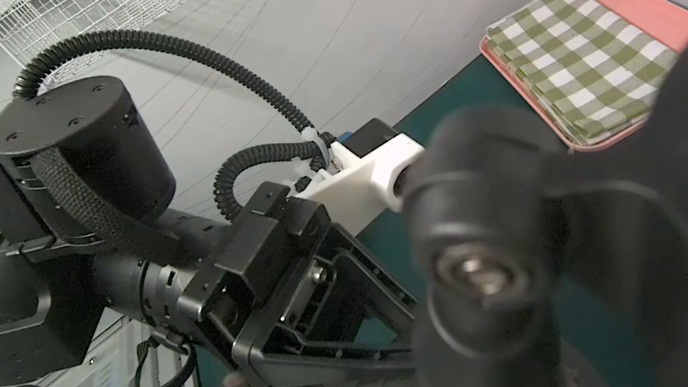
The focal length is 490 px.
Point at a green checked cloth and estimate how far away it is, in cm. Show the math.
Pixel: (581, 56)
Edge pixels: (537, 98), (625, 20)
Size in pixels = sqrt((625 - 537)^2 + (98 - 20)^2) = 118 px
Actual size: about 15.5 cm
Distance from the camera = focal length * actual size / size in pixels = 490 * 15.5 / 118 = 64.4 cm
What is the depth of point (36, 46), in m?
0.514
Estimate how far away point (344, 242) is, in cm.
23.6
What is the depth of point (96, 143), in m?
0.222
